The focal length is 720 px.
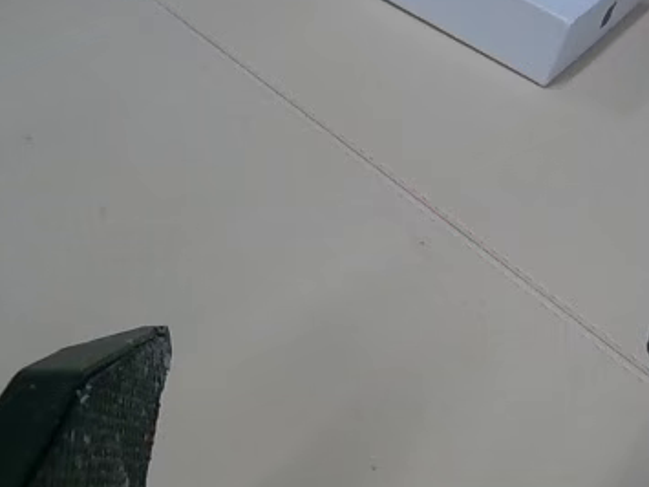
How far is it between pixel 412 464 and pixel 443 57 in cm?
16.0

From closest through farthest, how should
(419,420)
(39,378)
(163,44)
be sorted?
(39,378) < (419,420) < (163,44)

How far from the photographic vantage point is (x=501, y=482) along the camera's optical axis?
14.7cm

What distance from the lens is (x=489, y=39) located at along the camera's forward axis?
9.96 inches

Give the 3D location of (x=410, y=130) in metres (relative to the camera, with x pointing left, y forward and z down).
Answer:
(-0.027, 0.228, -0.035)

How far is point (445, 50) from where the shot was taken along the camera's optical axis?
0.861ft

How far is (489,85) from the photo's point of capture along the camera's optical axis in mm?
251

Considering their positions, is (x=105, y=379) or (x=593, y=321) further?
(x=593, y=321)

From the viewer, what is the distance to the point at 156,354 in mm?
98

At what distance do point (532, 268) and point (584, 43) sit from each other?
11.2 centimetres

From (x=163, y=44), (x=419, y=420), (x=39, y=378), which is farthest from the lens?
(x=163, y=44)

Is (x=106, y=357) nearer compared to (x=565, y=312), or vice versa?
(x=106, y=357)

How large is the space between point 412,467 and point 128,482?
7.8 centimetres

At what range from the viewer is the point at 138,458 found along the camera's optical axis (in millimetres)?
88

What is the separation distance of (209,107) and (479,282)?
0.323 feet

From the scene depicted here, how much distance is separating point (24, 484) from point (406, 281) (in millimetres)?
136

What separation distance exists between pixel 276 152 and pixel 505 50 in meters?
0.095

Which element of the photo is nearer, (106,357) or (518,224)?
(106,357)

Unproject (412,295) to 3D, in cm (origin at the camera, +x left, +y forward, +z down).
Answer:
(-2.3, 18.3, 1.4)

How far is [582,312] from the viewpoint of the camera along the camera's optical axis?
183mm

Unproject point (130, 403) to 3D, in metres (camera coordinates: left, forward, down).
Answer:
(0.023, 0.086, 0.019)

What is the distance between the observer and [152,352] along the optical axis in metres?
0.097

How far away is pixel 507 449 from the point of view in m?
0.153
